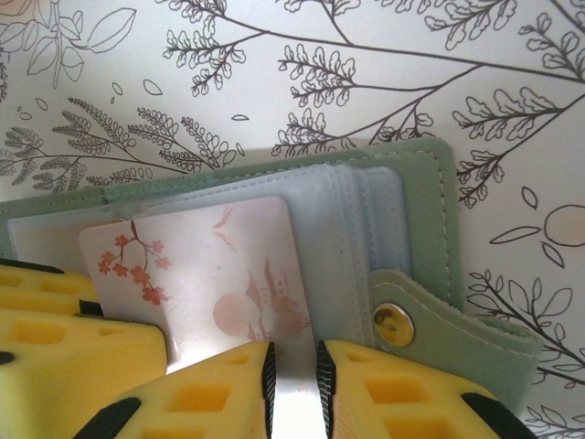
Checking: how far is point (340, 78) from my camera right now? Estimated at 8.1 centimetres.
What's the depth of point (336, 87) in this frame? Its depth is about 8.1 centimetres.
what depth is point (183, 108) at It's about 9.8 centimetres away.
